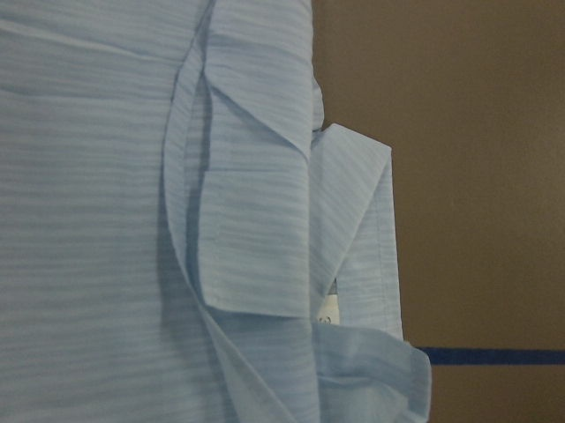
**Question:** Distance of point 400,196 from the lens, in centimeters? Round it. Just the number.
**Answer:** 23

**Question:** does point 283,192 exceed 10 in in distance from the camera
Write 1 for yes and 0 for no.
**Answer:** 0

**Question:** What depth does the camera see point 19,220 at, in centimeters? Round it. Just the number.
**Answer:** 15

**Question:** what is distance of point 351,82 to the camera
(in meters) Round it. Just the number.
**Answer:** 0.22

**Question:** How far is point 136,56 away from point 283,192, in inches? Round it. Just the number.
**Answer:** 3

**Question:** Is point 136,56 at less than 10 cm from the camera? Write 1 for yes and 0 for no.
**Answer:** 0

